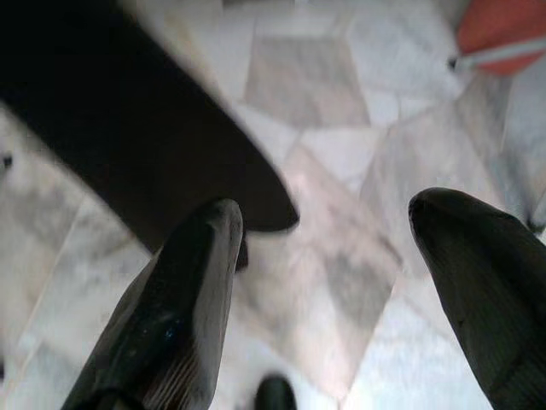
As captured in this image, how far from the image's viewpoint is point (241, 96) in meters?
0.839

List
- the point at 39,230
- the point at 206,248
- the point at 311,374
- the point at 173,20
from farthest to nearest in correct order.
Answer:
the point at 173,20 > the point at 39,230 > the point at 311,374 > the point at 206,248

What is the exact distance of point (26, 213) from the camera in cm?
76.1

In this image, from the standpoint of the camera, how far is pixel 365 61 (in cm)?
86.3

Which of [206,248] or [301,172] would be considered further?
[301,172]

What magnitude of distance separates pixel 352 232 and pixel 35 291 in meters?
0.665

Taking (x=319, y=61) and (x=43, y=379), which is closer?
(x=43, y=379)

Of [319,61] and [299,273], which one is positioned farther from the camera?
[319,61]

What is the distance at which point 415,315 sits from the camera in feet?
2.187

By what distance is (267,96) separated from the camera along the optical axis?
839mm

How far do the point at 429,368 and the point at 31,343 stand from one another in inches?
30.08

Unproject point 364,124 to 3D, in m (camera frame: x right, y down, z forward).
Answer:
(0.216, -0.187, 0.816)

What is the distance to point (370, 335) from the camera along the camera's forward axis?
656 mm

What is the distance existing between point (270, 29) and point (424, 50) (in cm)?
39.9

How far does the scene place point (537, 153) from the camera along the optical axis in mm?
799

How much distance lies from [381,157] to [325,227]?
217 millimetres

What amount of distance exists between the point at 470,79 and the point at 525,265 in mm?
960

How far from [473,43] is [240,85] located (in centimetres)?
56.5

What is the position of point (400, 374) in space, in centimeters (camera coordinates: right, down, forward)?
(23.5, 31.7, 63.6)

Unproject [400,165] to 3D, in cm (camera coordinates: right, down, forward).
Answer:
(28.8, -8.6, 78.2)

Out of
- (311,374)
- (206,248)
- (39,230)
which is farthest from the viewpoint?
(39,230)

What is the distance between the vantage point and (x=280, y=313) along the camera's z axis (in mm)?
669

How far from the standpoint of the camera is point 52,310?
688 mm
